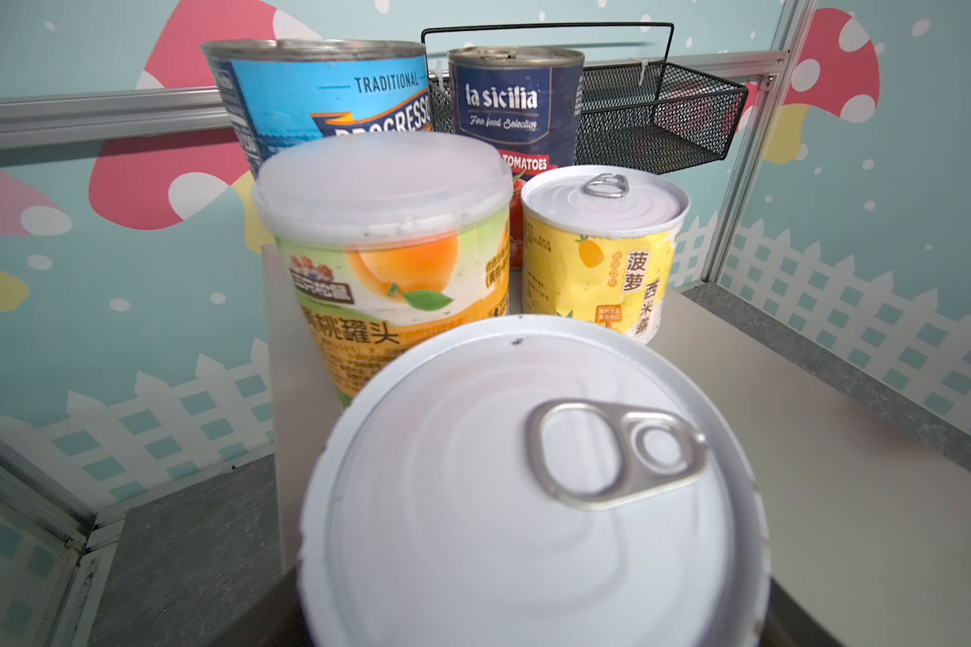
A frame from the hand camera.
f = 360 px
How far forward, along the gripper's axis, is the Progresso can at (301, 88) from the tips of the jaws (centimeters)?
Something like 8.9 cm.
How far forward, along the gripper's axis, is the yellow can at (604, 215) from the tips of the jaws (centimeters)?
Something like 9.4 cm.
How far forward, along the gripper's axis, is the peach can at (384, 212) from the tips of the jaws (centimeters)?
Something like 2.8 cm.
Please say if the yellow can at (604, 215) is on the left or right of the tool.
My answer: right.
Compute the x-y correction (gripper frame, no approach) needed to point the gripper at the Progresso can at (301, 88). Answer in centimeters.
The gripper should go 7.9 cm to the left and 9.6 cm up.
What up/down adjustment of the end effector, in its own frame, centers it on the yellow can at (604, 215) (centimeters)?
The up/down move of the end effector in its own frame that lines it up with the yellow can at (604, 215) is 5.3 cm up.
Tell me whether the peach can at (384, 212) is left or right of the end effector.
The answer is left.
